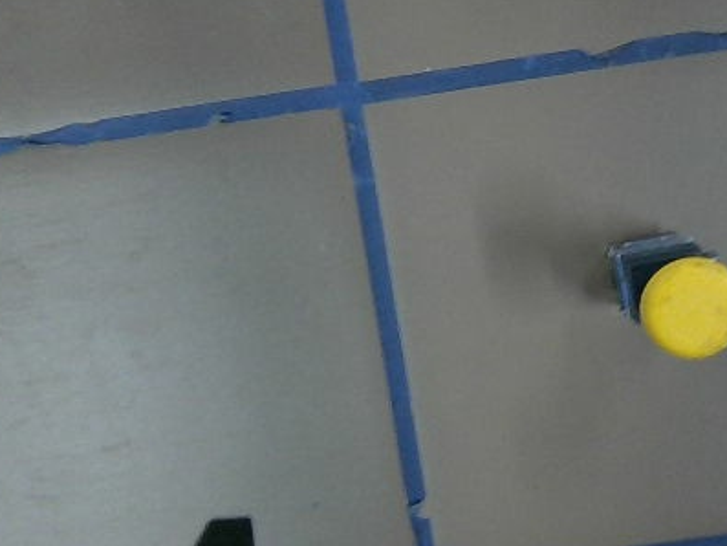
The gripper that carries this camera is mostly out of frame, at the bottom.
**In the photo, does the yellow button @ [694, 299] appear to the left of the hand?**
no

